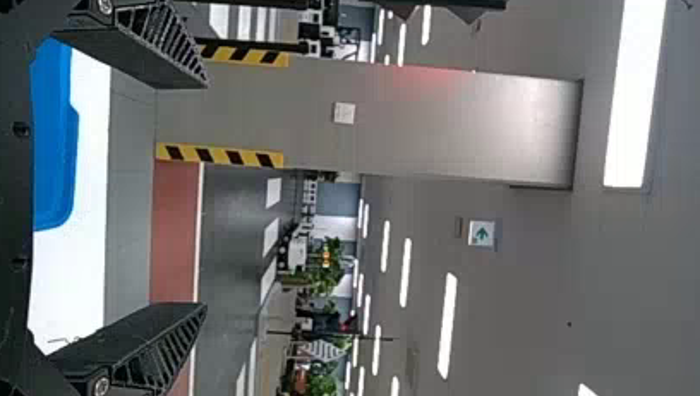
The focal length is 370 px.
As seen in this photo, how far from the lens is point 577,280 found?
7.594 feet

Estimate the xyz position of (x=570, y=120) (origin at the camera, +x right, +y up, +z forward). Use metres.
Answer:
(1.402, 0.493, 2.361)

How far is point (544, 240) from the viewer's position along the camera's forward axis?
2672 millimetres

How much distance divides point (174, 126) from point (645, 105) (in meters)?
2.56

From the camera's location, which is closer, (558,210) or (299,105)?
(299,105)

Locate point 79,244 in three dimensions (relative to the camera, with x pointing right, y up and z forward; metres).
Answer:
(-0.372, -0.064, 0.503)

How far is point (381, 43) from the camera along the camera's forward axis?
22.637 ft

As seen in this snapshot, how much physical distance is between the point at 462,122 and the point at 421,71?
407mm

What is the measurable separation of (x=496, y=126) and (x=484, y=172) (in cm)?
29.9

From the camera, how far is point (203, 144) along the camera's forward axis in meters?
2.20

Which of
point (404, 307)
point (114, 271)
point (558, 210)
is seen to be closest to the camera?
point (114, 271)

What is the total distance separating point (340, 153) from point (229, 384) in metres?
3.46

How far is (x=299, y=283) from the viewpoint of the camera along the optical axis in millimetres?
6986

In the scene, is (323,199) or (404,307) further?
(323,199)

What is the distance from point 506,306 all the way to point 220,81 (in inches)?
110.26

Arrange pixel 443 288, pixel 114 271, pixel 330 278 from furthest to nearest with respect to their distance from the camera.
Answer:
pixel 330 278
pixel 443 288
pixel 114 271

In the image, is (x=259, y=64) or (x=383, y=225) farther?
(x=383, y=225)

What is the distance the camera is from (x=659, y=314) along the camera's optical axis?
175.4 cm

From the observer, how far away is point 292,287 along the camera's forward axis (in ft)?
23.30

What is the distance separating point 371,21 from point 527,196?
5385 mm

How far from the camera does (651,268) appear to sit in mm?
1814

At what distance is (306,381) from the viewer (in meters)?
7.22

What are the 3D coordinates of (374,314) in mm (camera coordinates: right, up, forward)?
(450, -2131, 6794)
